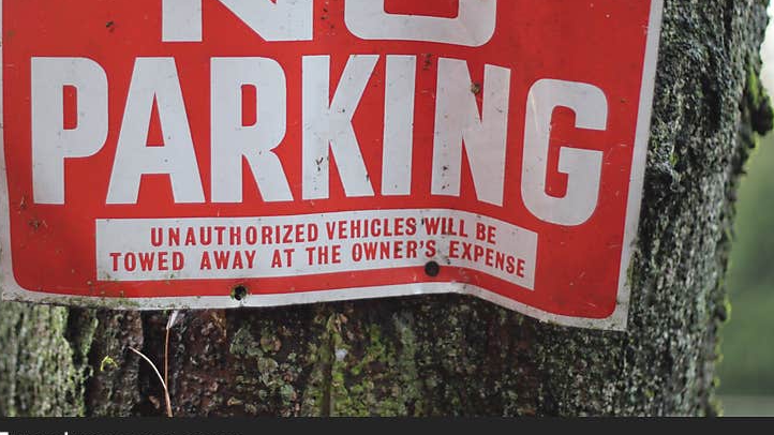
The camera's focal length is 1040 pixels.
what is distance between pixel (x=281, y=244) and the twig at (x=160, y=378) 133 mm
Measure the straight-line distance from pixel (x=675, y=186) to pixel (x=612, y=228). 58 mm
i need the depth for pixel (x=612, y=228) 741 mm
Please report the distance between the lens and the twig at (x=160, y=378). 756 mm
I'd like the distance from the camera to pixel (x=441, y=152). 756 mm
